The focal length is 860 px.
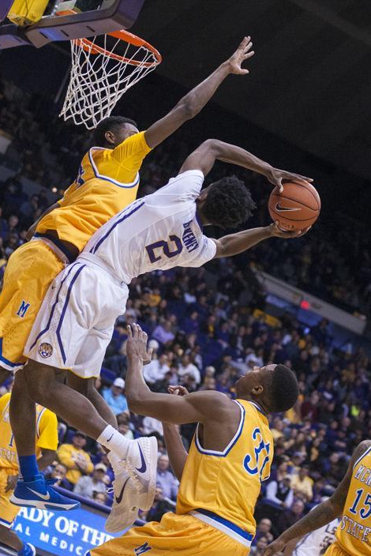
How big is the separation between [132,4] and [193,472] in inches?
101

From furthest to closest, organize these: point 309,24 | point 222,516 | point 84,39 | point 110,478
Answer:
1. point 309,24
2. point 110,478
3. point 84,39
4. point 222,516

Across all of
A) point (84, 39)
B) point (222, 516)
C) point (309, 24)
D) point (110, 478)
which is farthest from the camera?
point (309, 24)

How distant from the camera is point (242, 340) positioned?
665 inches

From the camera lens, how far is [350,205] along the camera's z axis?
21069mm

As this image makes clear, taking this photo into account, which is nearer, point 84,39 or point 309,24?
point 84,39

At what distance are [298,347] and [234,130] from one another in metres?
5.12

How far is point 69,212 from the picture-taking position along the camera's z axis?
4.69m

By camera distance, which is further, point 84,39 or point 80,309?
point 84,39

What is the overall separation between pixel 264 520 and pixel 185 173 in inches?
300

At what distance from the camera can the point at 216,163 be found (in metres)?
20.4

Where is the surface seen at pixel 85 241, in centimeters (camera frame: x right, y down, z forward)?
(-55, -20, 466)

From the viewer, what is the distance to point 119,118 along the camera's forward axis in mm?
5257

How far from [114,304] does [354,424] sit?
43.1ft

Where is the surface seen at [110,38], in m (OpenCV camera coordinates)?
(-0.71, -2.25, 7.98)

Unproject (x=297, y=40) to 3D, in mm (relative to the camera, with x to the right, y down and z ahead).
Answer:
(2272, -4792, 17281)

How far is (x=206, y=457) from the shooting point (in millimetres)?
4195

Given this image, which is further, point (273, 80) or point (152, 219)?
point (273, 80)

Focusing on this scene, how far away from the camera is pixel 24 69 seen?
17.9 m

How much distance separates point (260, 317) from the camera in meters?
18.5

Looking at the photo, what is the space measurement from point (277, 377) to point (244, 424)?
1.09 feet

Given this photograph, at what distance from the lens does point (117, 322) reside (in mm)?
14162

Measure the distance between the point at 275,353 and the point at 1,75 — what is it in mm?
8031
